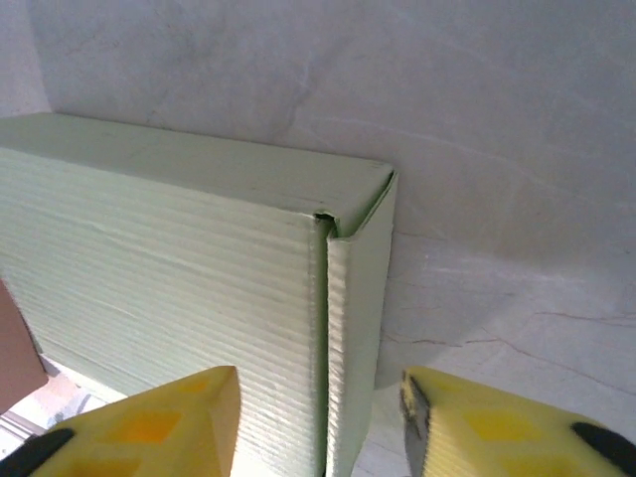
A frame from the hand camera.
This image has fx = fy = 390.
Quick one: depth of the lid @ 179,288, in centimetres? Round it. Number only. 10
The lid @ 179,288, left or right of the fingertips, and how much, in centimetres? Round it. Number only. Count right as positive. -4
